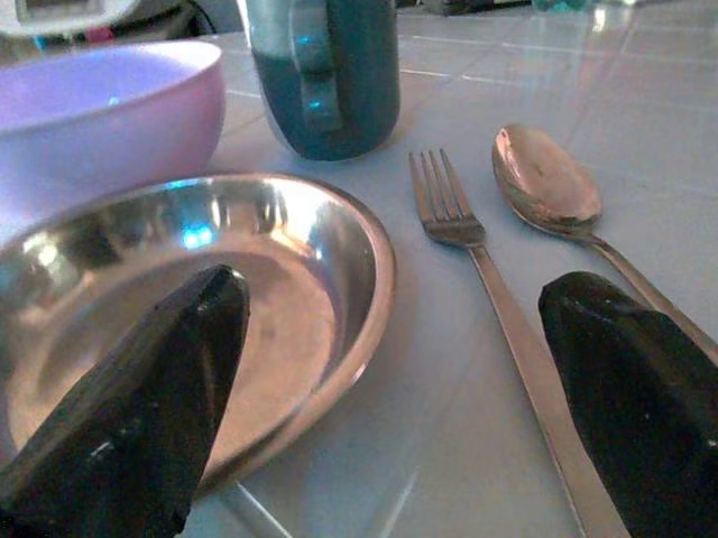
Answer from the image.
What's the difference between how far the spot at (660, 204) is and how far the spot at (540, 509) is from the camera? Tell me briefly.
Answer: Approximately 8.8 cm.
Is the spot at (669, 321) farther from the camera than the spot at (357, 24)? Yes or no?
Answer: no
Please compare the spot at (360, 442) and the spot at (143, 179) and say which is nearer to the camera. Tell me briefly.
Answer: Going with the spot at (360, 442).
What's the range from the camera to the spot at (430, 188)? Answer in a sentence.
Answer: The camera is 21.4 cm from the spot at (430, 188).
